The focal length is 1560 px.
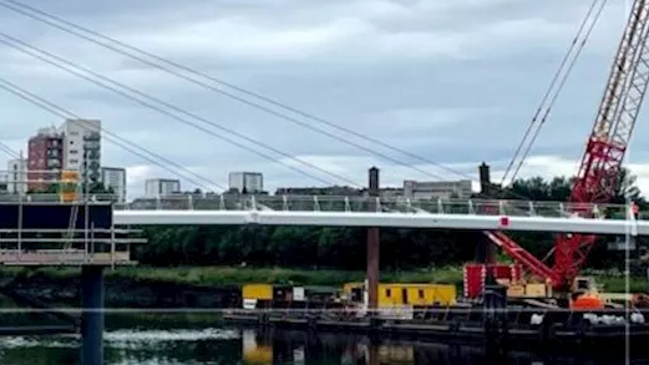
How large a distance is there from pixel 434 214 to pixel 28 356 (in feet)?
67.3

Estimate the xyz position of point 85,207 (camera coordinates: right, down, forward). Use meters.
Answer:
(-5.13, 0.55, 33.37)

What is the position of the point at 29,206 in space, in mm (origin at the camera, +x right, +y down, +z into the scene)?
(-6325, 523, 33194)

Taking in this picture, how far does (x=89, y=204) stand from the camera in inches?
1314

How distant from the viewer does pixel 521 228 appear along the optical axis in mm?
79167

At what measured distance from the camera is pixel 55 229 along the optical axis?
110 ft

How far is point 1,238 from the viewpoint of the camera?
109 feet

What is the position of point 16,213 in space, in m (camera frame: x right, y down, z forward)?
(-6.67, 0.69, 33.54)

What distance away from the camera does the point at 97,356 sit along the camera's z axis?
32.1 metres

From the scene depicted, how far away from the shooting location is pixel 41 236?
34.5 meters

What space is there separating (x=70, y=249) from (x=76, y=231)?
1.58 ft

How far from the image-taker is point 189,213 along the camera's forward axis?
62.0 meters

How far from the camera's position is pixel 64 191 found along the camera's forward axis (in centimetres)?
3920

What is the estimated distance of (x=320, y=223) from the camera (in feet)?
221

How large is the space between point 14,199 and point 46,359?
39.2 m

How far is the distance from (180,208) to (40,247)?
29.3 metres
